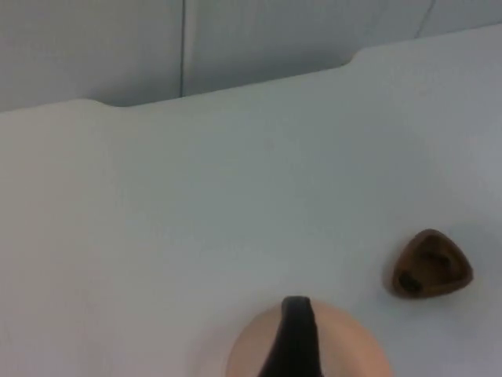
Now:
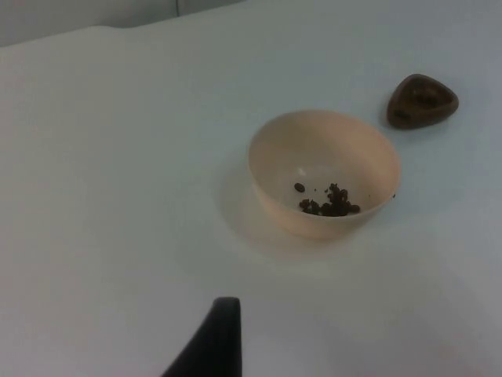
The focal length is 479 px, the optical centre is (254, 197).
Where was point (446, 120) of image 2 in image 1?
[457, 289]
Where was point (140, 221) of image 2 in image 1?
out of view
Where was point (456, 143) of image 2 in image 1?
[464, 324]
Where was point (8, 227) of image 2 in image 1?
out of view
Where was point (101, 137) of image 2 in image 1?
[69, 274]
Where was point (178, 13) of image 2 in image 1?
[181, 92]
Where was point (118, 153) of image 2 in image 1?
[85, 301]
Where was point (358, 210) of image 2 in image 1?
out of view
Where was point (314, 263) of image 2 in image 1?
out of view
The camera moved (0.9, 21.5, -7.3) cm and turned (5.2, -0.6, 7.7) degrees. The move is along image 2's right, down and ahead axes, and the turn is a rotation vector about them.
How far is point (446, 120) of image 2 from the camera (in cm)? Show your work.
In image 1: (457, 289)
Lens distortion: small
Corrected for the turn = (457, 289) rotated by (-5.2, 0.6, -7.7) degrees = (481, 306)
Parallax in y = 306 - 120 = 186 px
Pixels from centre = 306 - 197 = 109 px
Depth = (focal length * move down - pixels from centre * move ahead) / parallax = (479 * 21.5 - 109 * (-7.3)) / 186 = (10298.5 - (-795.7)) / 186 = 11094.2 / 186 = 59.6 cm
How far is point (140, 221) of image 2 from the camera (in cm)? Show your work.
In image 1: out of view, so can't triangulate
Depth by eye ≈ 47.9 cm
